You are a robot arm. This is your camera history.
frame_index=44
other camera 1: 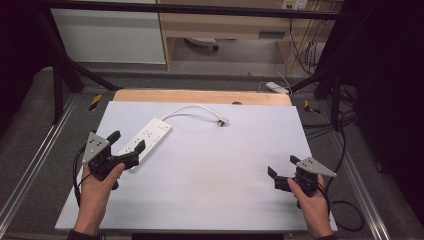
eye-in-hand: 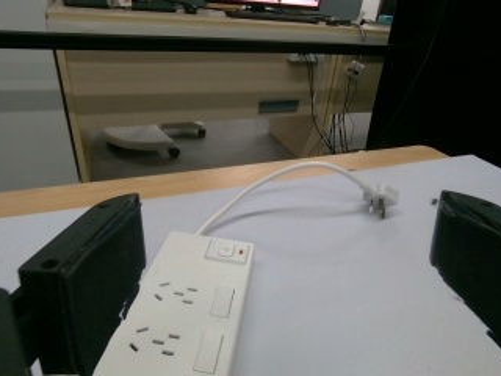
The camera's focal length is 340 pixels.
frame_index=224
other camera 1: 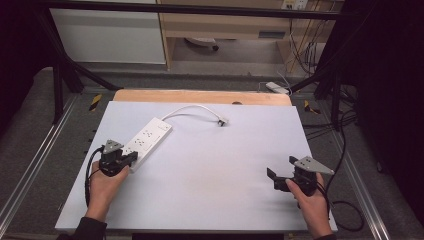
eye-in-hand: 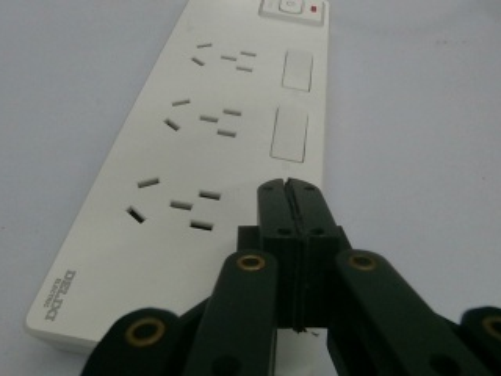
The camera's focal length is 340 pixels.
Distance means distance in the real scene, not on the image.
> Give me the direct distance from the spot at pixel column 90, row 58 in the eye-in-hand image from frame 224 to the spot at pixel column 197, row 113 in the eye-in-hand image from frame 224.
Straight line: 10cm.
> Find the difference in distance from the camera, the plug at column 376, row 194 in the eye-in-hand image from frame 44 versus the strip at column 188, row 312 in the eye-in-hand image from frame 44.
The plug at column 376, row 194 in the eye-in-hand image from frame 44 sits 17cm further back.
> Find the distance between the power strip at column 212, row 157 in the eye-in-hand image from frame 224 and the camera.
About 14cm.
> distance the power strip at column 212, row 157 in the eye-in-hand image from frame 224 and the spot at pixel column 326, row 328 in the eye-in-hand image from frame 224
It comes to 8cm.
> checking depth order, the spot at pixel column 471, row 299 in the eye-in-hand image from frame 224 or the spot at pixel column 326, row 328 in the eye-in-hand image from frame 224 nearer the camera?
The closer one is the spot at pixel column 326, row 328 in the eye-in-hand image from frame 224.
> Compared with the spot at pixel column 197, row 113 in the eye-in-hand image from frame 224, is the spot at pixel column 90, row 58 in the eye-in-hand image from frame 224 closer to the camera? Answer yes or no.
No
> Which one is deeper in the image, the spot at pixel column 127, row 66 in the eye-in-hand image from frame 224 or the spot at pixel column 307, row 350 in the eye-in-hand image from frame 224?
The spot at pixel column 127, row 66 in the eye-in-hand image from frame 224.
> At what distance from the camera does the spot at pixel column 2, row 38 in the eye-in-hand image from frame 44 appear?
Depth: 84cm.
